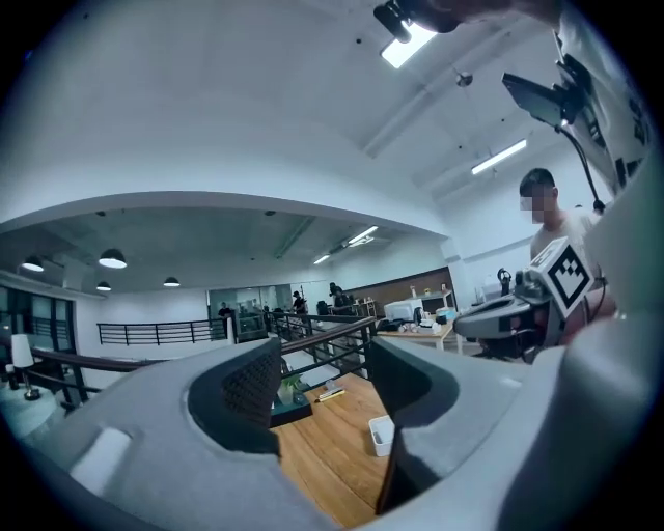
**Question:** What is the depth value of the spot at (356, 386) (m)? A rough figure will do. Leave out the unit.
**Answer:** 0.75

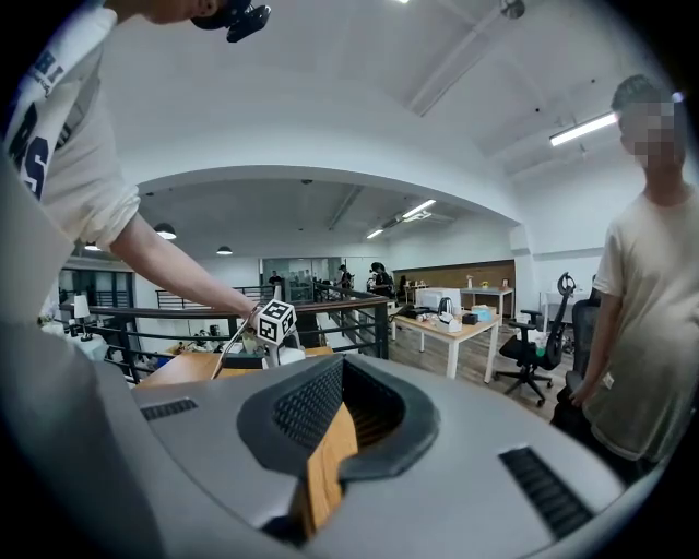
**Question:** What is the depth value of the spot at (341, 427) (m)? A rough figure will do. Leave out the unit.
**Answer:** 0.40

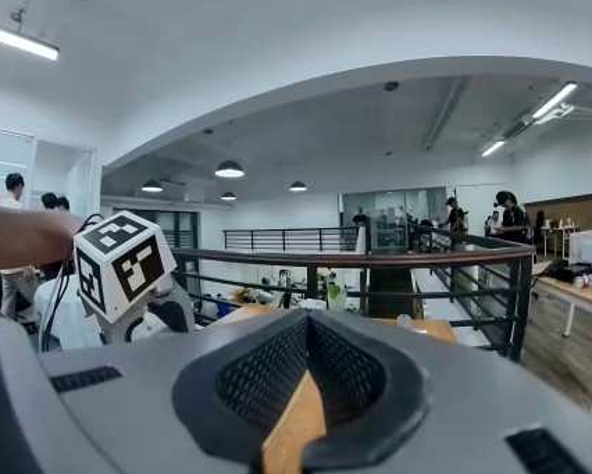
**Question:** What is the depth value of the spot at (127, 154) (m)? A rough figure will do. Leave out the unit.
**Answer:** 2.27

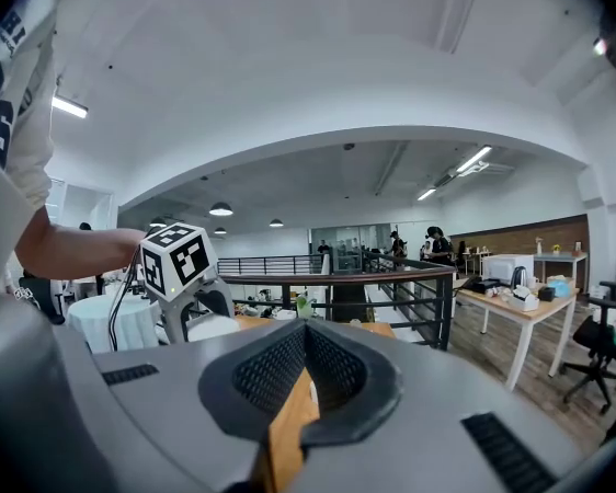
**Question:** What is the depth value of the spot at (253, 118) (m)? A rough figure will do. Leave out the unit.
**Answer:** 1.38

